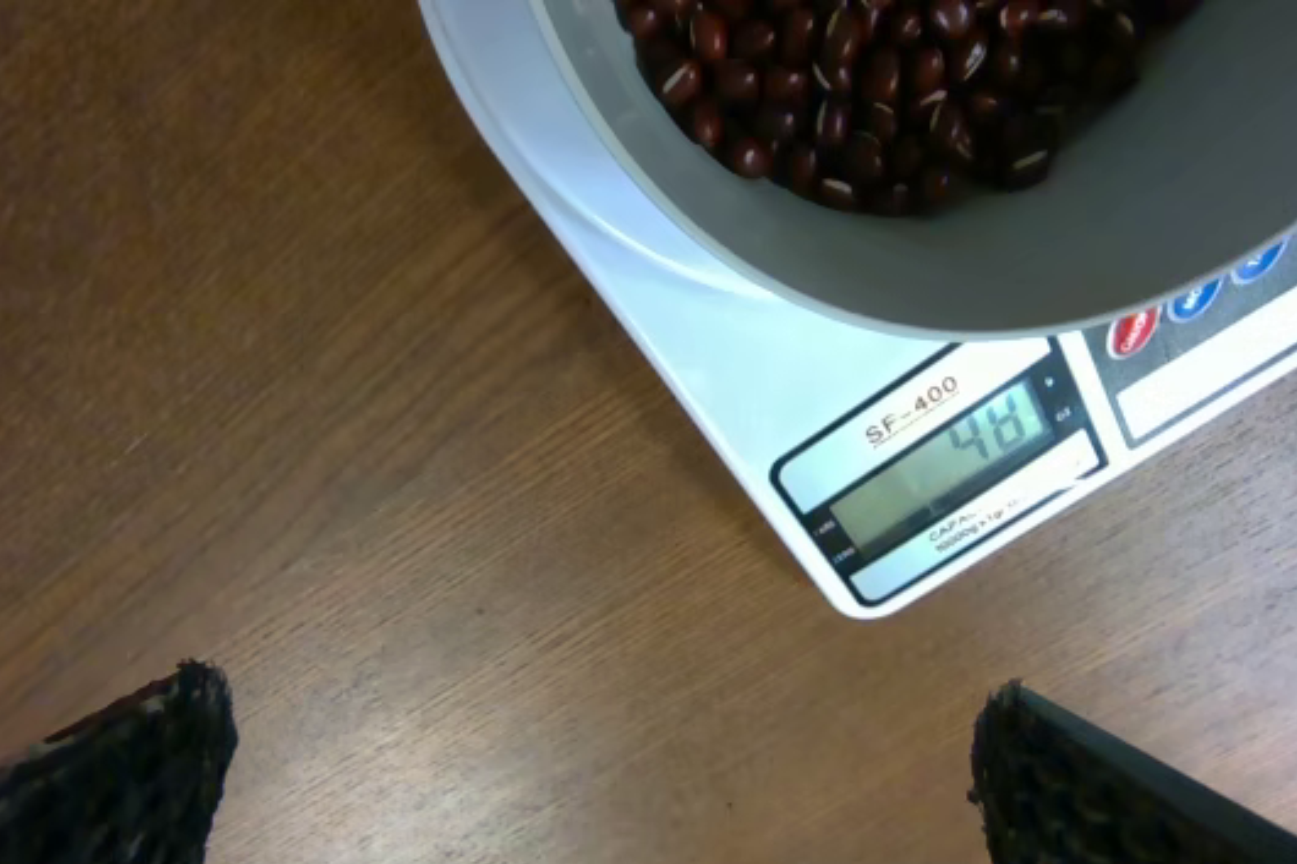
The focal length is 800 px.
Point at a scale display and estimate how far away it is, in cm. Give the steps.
Pixel: (999, 427)
Opposite edges: (842, 525), (1039, 406)
Apparent size = √((1039 - 842)² + (525 - 406)²) = 230 px
Actual size ≈ 5.2 cm
Depth = focal length · actual size / apparent size = 800 · 5.2 / 230 = 18.1 cm
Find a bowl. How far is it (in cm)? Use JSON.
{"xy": [1256, 121], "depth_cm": 10.6}
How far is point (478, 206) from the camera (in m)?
0.17
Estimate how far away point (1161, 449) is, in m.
0.21
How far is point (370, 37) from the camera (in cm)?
15.8
